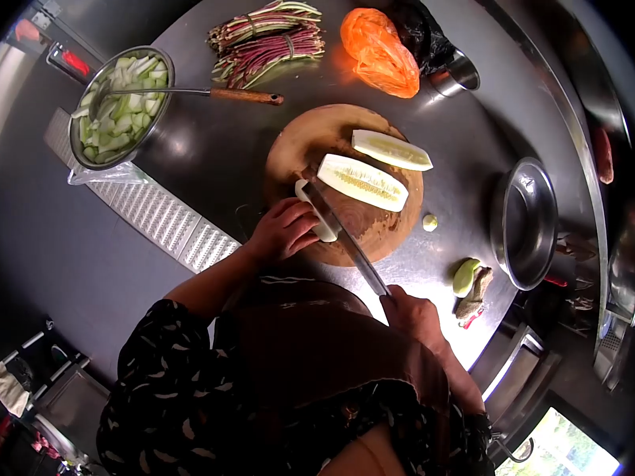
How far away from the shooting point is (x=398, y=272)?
21.98 inches

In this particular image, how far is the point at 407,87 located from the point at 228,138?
1.472 feet

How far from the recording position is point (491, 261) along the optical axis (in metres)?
0.628

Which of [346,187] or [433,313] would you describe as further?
[346,187]

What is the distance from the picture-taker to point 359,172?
43.3cm

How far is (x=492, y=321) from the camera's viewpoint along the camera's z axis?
675 mm

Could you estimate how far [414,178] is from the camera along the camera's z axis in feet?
1.614

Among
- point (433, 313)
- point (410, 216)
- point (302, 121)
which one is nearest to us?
point (433, 313)

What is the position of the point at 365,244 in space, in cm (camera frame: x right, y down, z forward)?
(9.7, 1.3, 48.5)

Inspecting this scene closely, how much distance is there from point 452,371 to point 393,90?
0.599 metres

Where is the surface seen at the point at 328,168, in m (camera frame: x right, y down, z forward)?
(0.021, -0.124, 0.422)

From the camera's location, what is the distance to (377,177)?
43.9cm

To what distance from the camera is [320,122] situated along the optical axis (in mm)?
436

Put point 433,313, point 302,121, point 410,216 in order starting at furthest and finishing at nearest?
point 410,216 > point 302,121 > point 433,313

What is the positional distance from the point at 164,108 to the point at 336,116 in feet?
1.072

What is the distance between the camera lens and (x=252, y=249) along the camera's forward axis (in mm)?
395

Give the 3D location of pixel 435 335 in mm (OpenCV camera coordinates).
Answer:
(175, 140, 308)

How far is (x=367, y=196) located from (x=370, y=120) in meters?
0.171

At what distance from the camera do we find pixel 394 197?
0.445 meters

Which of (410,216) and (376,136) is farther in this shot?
(410,216)

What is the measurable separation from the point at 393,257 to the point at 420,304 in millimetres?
245

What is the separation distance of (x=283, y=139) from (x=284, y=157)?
0.036 meters
